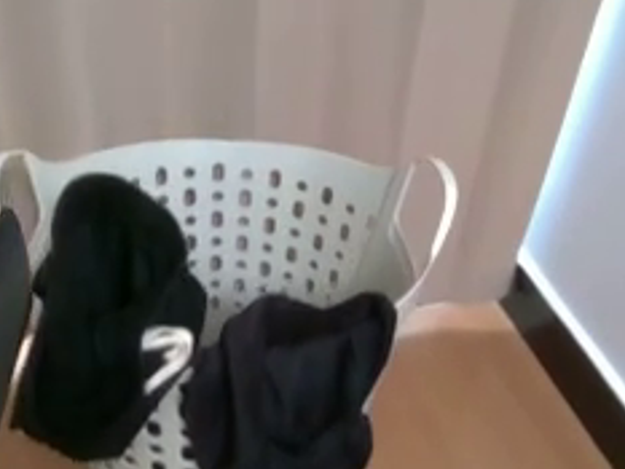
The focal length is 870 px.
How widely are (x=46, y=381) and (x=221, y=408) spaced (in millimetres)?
150

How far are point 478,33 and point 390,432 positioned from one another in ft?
1.669

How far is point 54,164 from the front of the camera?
3.033 feet

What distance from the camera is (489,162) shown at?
1.154 metres

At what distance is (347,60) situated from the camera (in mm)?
1012

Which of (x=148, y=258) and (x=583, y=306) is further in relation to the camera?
(x=583, y=306)

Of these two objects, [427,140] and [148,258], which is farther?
[427,140]

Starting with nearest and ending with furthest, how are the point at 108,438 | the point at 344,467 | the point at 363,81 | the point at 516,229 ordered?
the point at 108,438 → the point at 344,467 → the point at 363,81 → the point at 516,229

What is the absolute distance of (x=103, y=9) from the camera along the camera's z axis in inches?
34.74

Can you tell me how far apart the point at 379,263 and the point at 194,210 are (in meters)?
0.246

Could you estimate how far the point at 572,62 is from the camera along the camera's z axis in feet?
3.511

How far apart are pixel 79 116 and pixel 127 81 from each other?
0.065 metres

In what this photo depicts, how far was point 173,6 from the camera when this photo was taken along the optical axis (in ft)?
3.003

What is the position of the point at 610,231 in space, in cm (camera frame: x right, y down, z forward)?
(36.7, -0.2, 109.5)

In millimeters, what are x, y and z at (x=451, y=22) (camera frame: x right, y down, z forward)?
(155, -236, 1003)

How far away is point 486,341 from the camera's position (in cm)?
129.8

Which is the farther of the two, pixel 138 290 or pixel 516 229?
pixel 516 229

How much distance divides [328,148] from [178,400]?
1.352ft

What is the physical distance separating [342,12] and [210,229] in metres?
0.316

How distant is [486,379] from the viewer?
123.5cm

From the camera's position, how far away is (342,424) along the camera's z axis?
0.787m

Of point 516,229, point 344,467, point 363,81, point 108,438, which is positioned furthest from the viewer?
point 516,229

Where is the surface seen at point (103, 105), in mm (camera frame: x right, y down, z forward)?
(-228, -139, 952)
